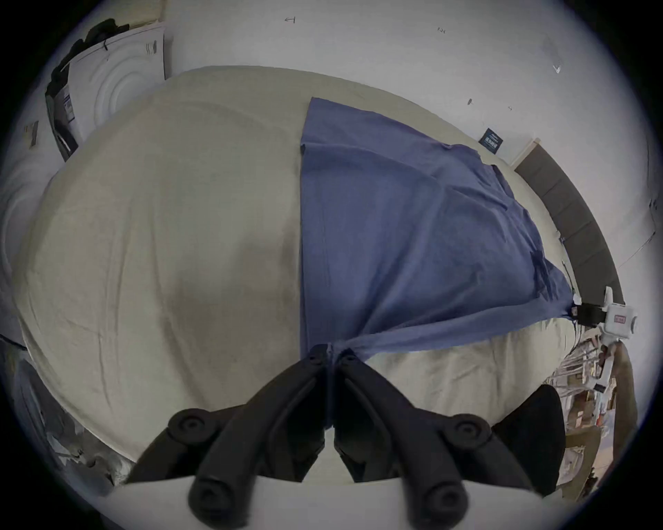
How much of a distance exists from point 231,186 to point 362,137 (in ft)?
0.699

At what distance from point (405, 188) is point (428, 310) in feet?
0.491

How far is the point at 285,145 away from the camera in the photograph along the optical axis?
0.710 ft

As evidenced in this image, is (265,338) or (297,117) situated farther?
(297,117)

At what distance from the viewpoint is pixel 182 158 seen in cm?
16.9

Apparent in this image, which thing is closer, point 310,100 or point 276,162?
point 276,162

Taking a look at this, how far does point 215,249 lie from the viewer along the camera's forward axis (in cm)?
13.9

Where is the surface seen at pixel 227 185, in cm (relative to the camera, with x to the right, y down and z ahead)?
(-10.5, -8.1, 16.8)

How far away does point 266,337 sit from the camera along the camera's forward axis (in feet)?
0.414

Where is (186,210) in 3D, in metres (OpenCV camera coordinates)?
(-0.135, -0.051, 0.145)

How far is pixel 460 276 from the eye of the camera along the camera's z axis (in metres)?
0.194

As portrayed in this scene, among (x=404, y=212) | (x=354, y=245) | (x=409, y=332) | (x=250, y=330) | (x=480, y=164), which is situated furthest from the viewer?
(x=480, y=164)

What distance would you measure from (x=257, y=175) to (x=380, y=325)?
0.623ft

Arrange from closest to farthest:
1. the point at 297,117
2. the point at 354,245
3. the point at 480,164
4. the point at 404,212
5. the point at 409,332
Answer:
1. the point at 409,332
2. the point at 354,245
3. the point at 404,212
4. the point at 297,117
5. the point at 480,164

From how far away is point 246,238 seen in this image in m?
0.151

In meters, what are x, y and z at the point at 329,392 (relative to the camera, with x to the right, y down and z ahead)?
(-0.001, 0.063, 0.084)

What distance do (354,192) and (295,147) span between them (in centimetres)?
10.2

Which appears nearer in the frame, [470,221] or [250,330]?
[250,330]

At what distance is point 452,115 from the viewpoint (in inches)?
28.94

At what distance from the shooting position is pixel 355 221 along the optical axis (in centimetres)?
19.1

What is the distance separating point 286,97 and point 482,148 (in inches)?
42.38

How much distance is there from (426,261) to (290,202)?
153 mm

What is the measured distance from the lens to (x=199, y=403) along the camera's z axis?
9.1 cm
